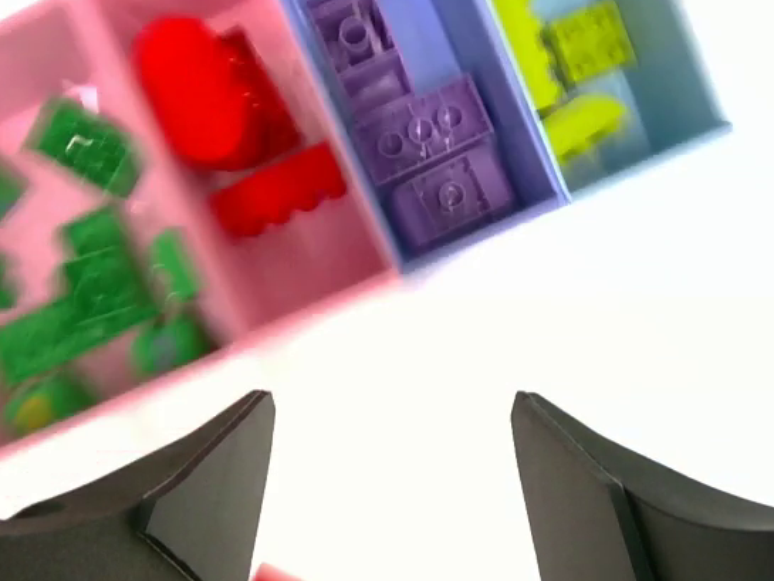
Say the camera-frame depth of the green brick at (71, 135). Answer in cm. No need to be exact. Maybe 27 centimeters.
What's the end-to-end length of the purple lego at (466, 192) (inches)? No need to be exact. I'd say 2 inches.
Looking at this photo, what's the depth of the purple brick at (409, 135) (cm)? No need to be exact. 27 centimeters, roughly.
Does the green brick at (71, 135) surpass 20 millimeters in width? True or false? True.
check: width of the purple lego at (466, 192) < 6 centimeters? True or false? True.
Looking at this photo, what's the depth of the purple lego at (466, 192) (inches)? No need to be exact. Roughly 11 inches.
